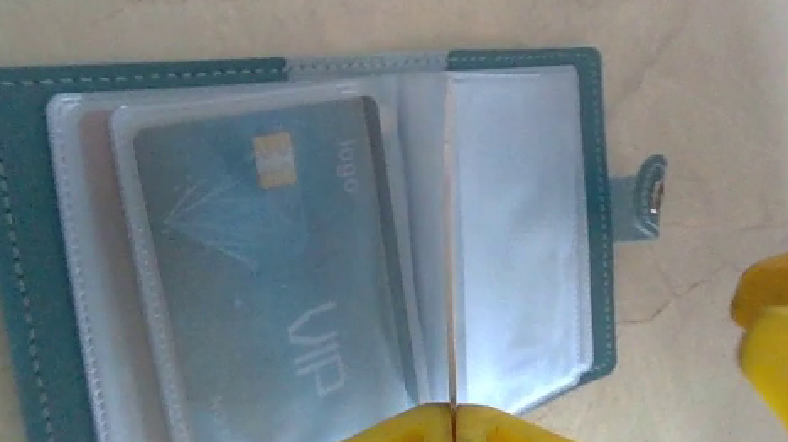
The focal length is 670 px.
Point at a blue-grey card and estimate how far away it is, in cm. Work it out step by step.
Location: (284, 355)
Edge pixels: (164, 317), (400, 283)
Apparent span = sqrt((400 - 164)^2 + (317 - 283)^2) = 238 px
Actual span ≈ 5.2 cm
Depth = focal length * actual span / apparent span = 670 * 5.2 / 238 = 14.6 cm
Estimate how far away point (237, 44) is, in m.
0.14
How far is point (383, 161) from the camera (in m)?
0.15
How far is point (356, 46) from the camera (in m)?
0.16
